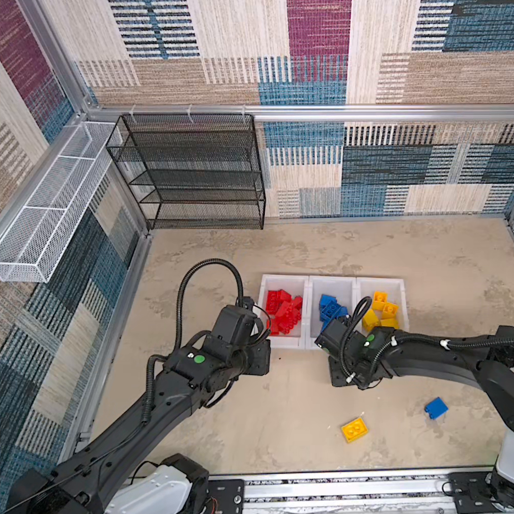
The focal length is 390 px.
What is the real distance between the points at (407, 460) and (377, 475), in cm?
6.9
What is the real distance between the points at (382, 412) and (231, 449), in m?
0.335
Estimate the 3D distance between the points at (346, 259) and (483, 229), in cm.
45.2
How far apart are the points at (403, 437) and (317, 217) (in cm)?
70.3
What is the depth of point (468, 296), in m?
1.041
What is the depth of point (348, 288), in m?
0.981
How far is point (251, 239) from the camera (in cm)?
118.3
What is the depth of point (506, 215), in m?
1.259
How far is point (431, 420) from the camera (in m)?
0.844
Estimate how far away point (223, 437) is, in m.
0.830
